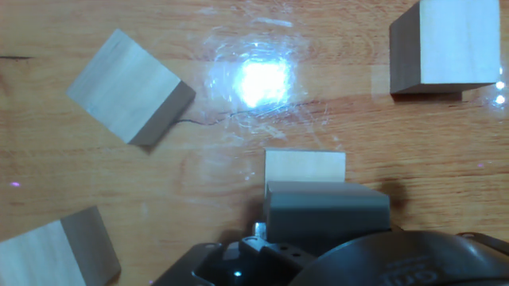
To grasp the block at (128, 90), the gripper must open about 3 in.
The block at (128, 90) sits 10 in from the camera.
